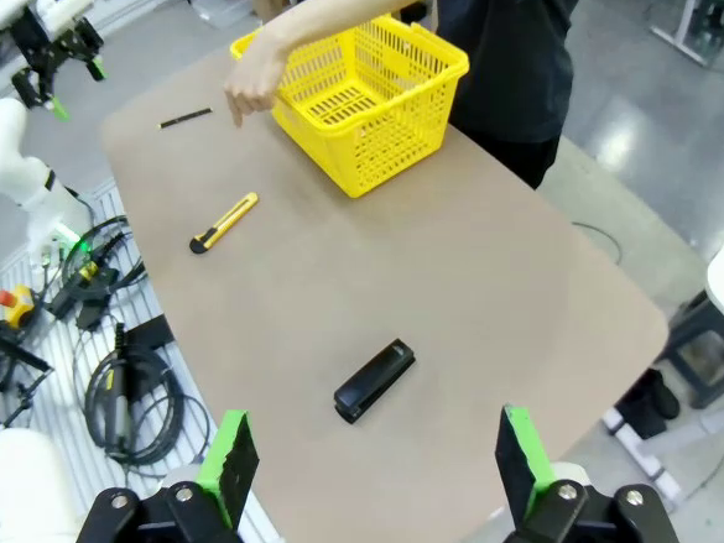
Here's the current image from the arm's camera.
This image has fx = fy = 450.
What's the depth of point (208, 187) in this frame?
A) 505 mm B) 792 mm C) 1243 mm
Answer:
B
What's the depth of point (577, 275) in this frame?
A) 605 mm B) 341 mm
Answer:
A
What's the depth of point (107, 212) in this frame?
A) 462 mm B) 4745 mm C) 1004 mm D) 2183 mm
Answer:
C
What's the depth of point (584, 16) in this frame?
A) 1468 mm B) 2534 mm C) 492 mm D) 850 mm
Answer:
B
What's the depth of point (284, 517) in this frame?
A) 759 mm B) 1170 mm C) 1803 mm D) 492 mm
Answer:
D
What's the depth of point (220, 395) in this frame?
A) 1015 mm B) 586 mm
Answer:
B
